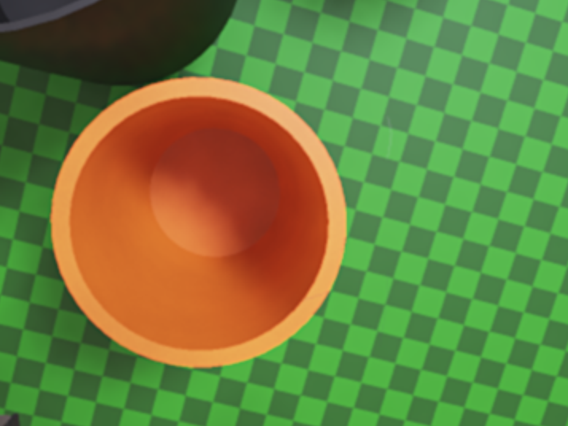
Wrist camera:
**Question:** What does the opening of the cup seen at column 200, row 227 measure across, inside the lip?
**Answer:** 7 centimeters.

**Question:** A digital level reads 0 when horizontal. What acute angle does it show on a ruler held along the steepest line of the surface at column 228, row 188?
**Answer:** 0 deg.

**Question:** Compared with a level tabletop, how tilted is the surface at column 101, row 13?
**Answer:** 89 deg.

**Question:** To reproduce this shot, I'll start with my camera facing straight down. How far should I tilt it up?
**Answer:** 9 deg.

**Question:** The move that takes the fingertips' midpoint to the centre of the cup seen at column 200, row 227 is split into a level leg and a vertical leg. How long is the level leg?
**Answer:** 3 centimeters.

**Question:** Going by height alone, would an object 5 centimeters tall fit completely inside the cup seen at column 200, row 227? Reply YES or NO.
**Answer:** YES.

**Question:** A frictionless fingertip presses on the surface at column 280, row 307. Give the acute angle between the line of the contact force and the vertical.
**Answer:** 89 deg.

